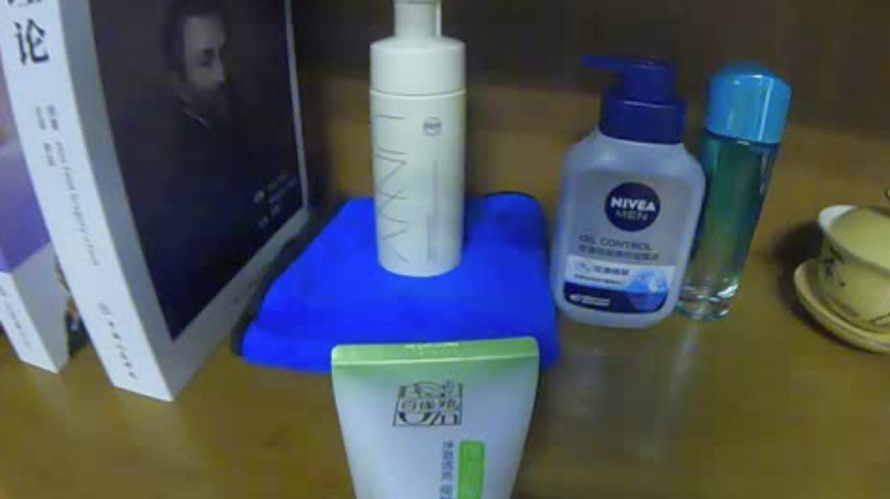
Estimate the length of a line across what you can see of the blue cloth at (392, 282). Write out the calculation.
Actual span ~ 12.3 cm
Edge pixels: (273, 284), (546, 280)
Span in pixels = sqrt((546 - 273)**2 + (284 - 280)**2) = 273 px
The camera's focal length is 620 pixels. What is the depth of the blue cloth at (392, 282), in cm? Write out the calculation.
Depth = focal length * actual span / span in pixels = 620 * 12.3 / 273 = 27.9 cm
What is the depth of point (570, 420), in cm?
23.1
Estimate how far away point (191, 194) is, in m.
0.24
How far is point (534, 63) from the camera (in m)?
0.32
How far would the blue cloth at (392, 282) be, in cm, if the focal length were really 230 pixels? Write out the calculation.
Depth = focal length * actual span / span in pixels = 230 * 12.3 / 273 = 10.4 cm
